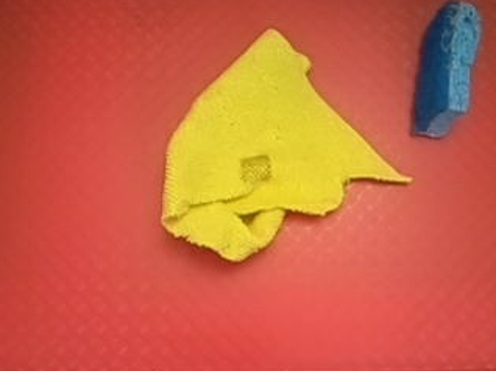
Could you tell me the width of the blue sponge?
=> 0.028 m
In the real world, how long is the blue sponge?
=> 0.075 m
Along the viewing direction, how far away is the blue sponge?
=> 0.273 m
